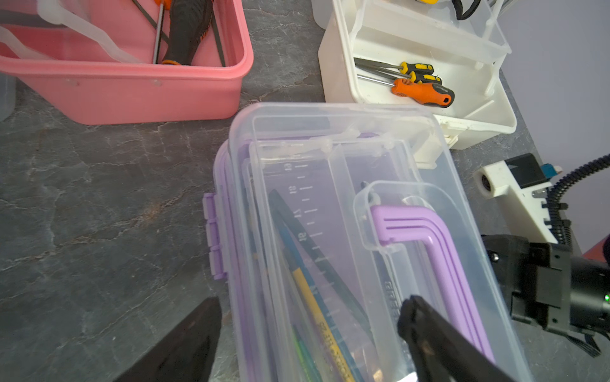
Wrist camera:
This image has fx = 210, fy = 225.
The spot at 387,54 closer than 200 millimetres to the lens? Yes or no?
no
What's the straight distance from the spot at 95,109 over to the spot at 225,48? Reply in plain English.
Roughly 141 millimetres.
Guess how far the spot at 475,232 is from the lens. Reply in plain English.
Depth: 130 millimetres.
What depth would a depth sensor at the camera report for the spot at 225,48? Reply in plain English.
245 millimetres from the camera.
Give me the difference in range between the spot at 113,14 and the spot at 472,340, the first being farther. Reply in plain English.
About 100 millimetres further away.
